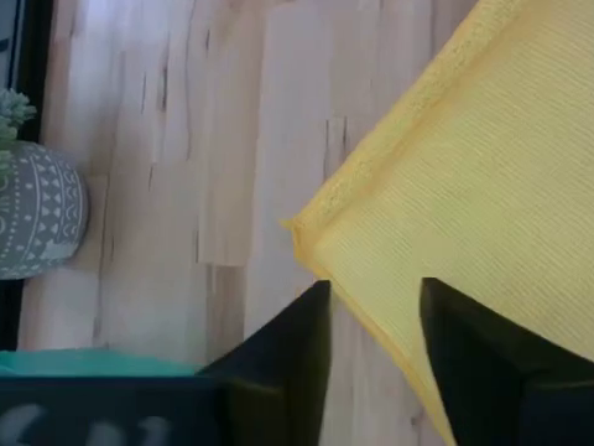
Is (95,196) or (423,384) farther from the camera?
(95,196)

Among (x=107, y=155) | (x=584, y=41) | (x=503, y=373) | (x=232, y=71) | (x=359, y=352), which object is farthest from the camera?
(x=107, y=155)

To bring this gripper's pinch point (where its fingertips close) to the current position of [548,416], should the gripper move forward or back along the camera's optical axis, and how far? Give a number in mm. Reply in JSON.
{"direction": "back", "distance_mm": 59}

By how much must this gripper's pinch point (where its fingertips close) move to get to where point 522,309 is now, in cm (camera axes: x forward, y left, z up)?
(3.9, -6.6, -1.3)

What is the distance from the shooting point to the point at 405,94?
0.181 metres

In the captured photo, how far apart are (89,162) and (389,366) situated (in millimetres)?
259

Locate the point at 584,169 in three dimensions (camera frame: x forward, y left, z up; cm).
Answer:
(13.9, -10.8, 2.0)

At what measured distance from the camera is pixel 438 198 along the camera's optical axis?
0.168 m

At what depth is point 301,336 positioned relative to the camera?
7.1 centimetres

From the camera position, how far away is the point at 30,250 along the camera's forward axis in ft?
0.869

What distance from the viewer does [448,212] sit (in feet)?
0.543

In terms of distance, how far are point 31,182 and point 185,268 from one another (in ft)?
0.354

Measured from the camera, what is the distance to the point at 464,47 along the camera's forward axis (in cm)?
16.7

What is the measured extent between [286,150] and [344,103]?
3.9cm

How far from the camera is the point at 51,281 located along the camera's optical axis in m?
0.321

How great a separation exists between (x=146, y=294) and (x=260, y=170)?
0.370ft

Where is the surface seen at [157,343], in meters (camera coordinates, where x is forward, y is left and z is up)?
(0.253, 0.084, -0.074)

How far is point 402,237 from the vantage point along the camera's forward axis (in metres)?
0.176

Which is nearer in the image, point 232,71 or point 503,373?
point 503,373

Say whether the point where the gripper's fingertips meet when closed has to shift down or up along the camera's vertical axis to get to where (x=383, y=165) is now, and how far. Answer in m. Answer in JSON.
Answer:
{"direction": "up", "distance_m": 0.047}

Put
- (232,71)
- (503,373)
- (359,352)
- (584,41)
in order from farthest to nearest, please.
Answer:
(232,71) → (359,352) → (584,41) → (503,373)

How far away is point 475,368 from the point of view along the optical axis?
0.069m

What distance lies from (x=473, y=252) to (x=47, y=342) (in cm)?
31.3

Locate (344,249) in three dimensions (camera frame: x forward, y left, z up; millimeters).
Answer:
(191, -23, -13)

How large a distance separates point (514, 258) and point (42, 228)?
0.270m

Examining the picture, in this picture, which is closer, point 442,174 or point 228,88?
point 442,174

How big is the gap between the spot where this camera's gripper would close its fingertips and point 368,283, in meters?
0.076
